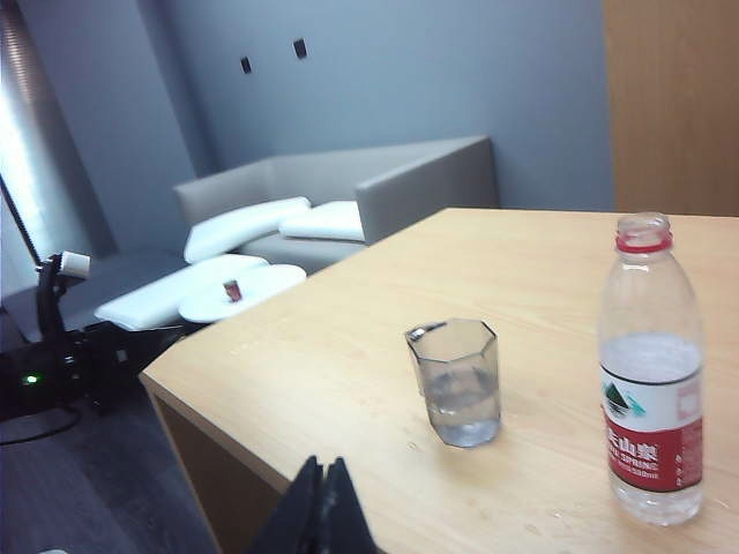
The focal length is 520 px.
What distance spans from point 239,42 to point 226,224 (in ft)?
4.577

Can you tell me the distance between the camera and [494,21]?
2.244 m

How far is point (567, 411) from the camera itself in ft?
1.708

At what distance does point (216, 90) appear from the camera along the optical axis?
402.3 cm

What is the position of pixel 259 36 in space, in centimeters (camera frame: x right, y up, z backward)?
(-75.3, 153.9, -339.7)

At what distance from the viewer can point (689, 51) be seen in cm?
138.0

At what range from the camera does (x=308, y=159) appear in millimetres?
3300

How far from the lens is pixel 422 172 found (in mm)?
2198

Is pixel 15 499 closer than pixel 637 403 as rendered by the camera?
No

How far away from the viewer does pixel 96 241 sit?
4.426 metres

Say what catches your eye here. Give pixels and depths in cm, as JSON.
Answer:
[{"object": "grey sofa", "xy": [418, 187], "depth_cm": 219.2}]

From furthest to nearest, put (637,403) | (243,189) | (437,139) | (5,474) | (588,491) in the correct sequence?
1. (243,189)
2. (437,139)
3. (5,474)
4. (588,491)
5. (637,403)

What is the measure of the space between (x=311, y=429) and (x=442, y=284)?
1.263ft

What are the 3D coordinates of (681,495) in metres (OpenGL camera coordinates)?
(0.213, -0.154, -0.367)

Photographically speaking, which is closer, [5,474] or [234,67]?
[5,474]

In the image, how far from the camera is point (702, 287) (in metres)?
0.683

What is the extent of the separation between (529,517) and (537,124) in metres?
2.135

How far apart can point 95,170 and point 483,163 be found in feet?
10.357
